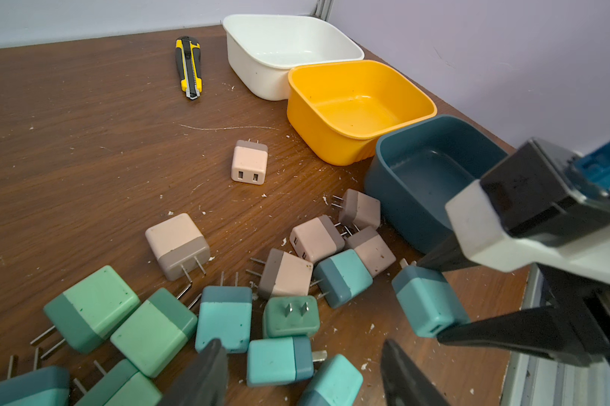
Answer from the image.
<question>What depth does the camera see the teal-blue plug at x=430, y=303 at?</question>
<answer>roughly 18.5 cm</answer>
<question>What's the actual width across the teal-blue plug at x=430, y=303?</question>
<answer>roughly 4.1 cm</answer>
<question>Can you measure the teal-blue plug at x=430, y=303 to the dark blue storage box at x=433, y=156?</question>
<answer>roughly 33.8 cm</answer>
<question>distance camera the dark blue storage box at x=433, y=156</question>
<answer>roughly 45.4 cm</answer>
